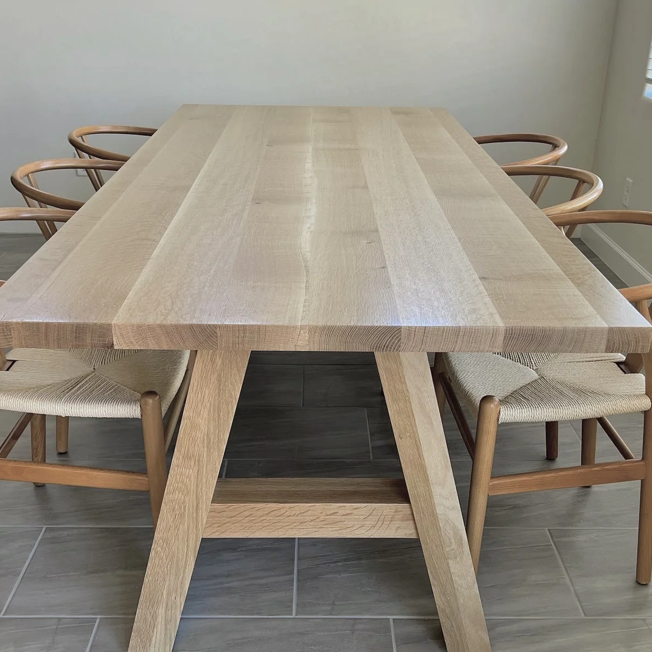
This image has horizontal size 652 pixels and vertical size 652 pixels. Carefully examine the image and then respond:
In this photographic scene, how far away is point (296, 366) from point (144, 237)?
3.86 ft

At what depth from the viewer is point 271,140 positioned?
7.80ft

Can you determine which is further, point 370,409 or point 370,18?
point 370,18

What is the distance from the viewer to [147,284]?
126cm

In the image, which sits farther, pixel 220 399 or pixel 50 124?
pixel 50 124

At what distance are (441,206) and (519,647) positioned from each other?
3.08ft

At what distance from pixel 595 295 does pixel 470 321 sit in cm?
27

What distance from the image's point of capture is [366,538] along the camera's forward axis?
5.65ft

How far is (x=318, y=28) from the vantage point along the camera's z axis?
3.55 m

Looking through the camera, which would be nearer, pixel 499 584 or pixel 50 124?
pixel 499 584

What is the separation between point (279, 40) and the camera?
11.7ft

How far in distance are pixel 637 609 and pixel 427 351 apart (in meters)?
0.86

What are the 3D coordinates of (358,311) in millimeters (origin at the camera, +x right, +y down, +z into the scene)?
(50, -22, 1161)

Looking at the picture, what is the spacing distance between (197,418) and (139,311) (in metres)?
0.25

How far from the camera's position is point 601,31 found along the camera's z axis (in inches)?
140

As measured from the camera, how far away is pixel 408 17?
354 cm

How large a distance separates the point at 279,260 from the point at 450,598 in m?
0.70

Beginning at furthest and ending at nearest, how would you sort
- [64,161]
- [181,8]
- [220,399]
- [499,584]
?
[181,8] > [64,161] > [499,584] > [220,399]

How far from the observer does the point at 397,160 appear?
217 centimetres

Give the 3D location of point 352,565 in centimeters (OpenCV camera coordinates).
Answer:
(6, 53, 168)

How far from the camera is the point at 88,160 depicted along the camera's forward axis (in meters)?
2.34

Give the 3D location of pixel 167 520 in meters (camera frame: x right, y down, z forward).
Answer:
(-0.29, 0.35, 1.37)

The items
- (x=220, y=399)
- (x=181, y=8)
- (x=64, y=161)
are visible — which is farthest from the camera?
(x=181, y=8)
